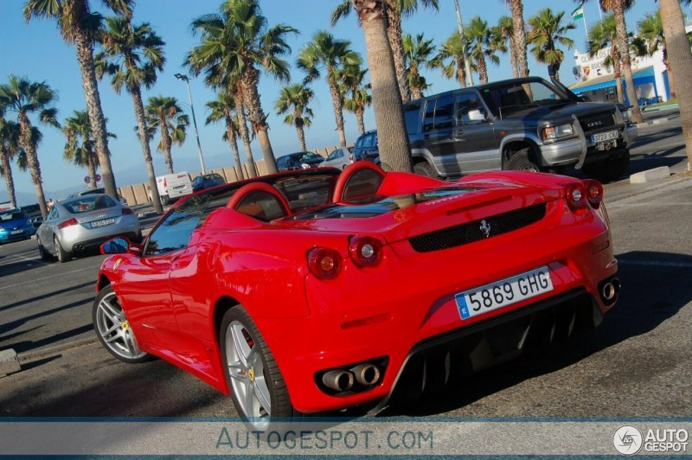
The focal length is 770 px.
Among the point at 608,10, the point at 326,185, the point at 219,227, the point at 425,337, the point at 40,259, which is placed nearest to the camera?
the point at 425,337

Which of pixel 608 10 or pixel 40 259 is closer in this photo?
pixel 40 259

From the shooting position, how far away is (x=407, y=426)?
3.71 m

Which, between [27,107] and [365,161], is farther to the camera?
[27,107]

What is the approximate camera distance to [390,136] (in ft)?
41.5

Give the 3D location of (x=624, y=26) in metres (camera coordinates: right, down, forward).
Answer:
(12.84, -9.38, 35.75)

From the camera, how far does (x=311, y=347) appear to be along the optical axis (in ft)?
11.0

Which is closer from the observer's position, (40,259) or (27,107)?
(40,259)

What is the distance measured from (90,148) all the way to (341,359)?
69.0 m

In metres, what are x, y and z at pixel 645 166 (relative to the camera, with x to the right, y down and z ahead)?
(5.89, -1.25, 15.25)

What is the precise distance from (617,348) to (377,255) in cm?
175

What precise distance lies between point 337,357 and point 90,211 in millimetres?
15006

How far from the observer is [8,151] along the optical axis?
6488 cm

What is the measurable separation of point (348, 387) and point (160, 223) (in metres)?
2.58

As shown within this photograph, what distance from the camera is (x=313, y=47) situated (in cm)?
4744

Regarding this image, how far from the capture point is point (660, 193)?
10875mm

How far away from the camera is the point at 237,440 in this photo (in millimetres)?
3908

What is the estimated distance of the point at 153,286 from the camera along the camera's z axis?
16.1 ft

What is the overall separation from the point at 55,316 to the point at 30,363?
9.55 feet

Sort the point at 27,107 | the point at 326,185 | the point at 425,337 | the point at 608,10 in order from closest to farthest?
the point at 425,337 → the point at 326,185 → the point at 608,10 → the point at 27,107

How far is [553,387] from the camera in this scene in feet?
12.8

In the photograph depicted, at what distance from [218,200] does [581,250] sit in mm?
2297

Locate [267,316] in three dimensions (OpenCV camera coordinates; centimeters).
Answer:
(-35, 39, 351)
